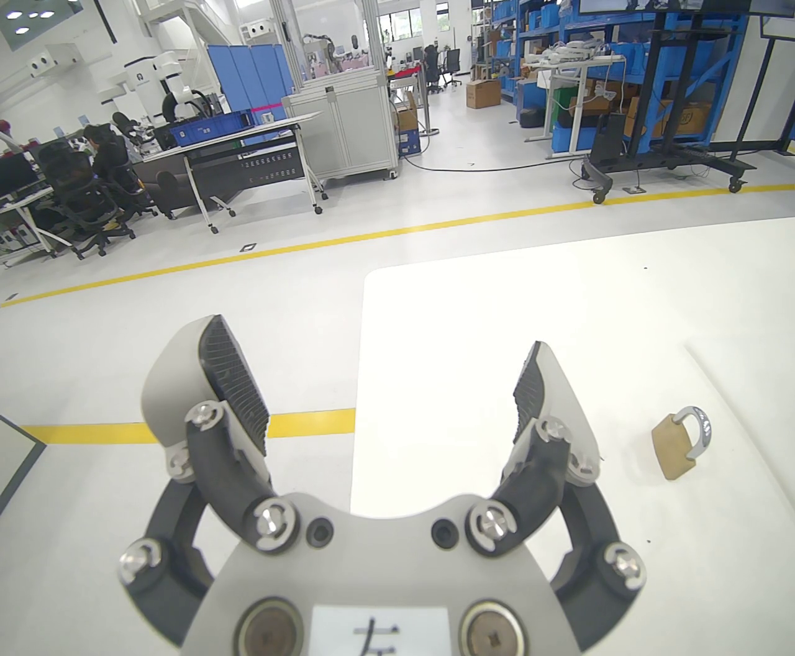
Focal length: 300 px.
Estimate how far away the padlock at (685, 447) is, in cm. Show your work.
Physical size ≈ 4.2 cm
Opposite edges: (671, 413), (694, 466)
Size in the image = √((694 - 671)² + (466 - 413)²) = 58 px
Distance from the camera = focal length × physical size / size in the image = 300 × 4.2 / 58 = 21.7 cm
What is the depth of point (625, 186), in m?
2.178
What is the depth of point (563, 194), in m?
2.296
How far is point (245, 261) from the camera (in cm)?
227.6
